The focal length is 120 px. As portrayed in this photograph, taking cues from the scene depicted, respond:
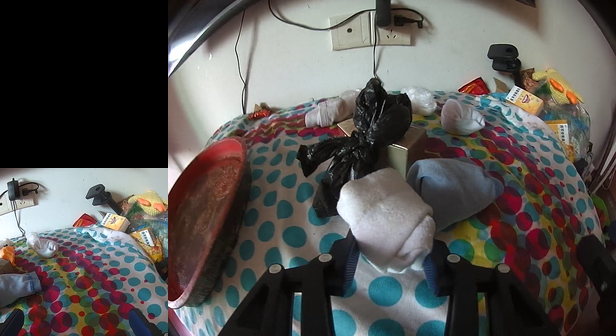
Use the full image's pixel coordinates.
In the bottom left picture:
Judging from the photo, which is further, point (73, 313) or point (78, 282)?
point (78, 282)

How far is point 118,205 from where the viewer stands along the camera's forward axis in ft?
1.456

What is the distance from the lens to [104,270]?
0.257m

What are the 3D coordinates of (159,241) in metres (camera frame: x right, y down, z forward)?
(0.226, -0.040, 0.330)

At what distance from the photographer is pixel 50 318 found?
0.540ft

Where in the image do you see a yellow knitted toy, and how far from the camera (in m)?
[151, 203], 0.356 m

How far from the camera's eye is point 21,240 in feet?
1.448

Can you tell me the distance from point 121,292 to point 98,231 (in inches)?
8.43

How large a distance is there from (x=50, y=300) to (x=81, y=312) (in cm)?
5.9

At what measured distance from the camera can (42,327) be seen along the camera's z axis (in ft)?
0.494

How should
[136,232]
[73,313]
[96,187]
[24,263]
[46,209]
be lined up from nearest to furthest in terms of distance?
1. [73,313]
2. [24,263]
3. [136,232]
4. [96,187]
5. [46,209]

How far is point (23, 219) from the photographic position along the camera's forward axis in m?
0.441

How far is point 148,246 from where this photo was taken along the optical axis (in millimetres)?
308

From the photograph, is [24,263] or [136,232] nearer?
[24,263]

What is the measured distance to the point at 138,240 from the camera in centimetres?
33.9

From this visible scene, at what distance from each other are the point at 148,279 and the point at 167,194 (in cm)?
56.5

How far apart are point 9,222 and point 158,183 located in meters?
0.689

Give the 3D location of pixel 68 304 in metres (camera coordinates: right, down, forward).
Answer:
(-0.025, 0.082, 0.184)
